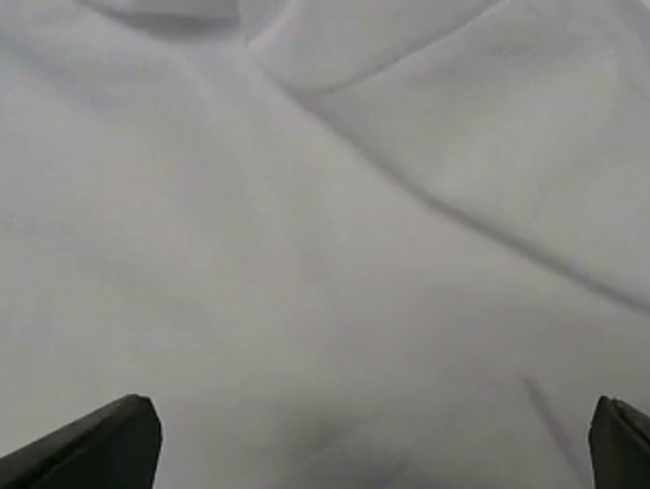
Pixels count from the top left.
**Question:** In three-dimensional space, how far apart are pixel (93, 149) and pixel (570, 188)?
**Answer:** 12.8 centimeters or so.

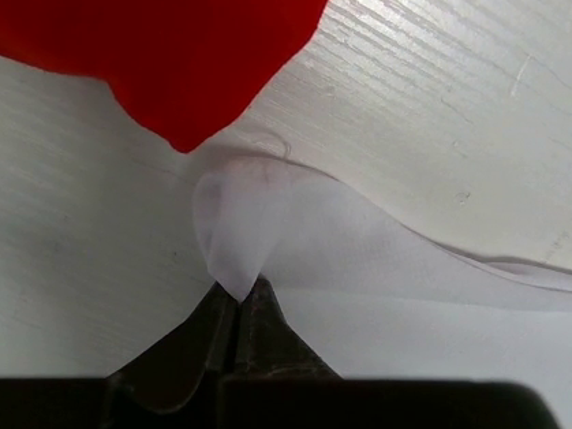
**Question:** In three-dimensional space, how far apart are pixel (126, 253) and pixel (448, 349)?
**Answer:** 10.3 centimeters or so.

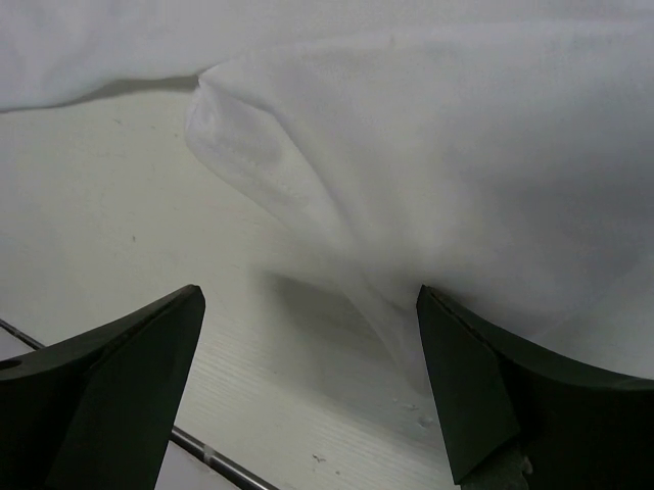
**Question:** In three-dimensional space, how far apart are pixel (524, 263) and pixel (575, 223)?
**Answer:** 1.9 centimeters or so.

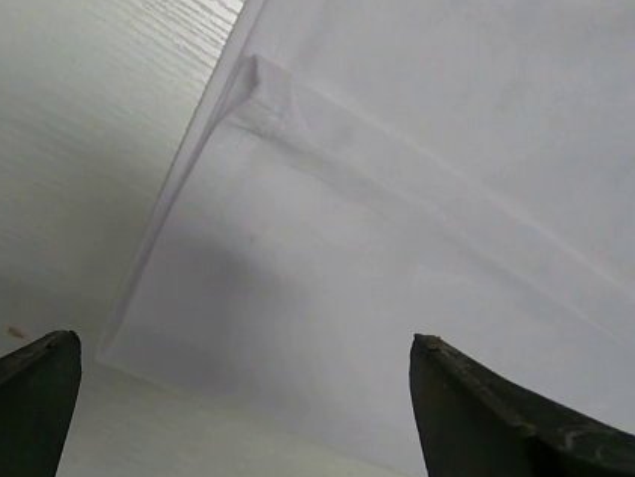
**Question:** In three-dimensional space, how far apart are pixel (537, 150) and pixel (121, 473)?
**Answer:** 22.1 centimeters or so.

